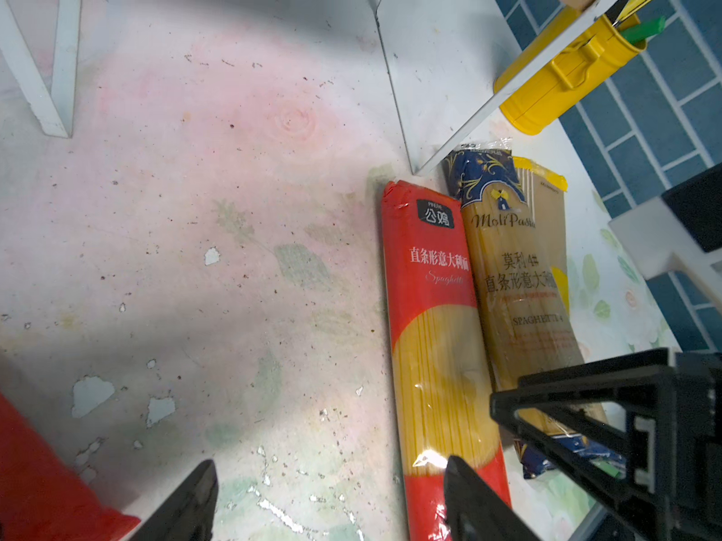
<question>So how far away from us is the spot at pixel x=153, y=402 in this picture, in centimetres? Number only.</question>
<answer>16.0</answer>
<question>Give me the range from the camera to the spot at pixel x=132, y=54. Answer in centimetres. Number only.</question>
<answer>22.6</answer>
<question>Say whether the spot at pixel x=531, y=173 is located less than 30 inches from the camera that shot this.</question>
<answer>yes</answer>
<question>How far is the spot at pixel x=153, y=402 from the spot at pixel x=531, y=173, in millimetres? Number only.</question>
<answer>413</answer>
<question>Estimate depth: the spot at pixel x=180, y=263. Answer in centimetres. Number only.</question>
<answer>19.2</answer>
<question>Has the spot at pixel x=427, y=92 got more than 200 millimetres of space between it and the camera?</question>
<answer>yes</answer>
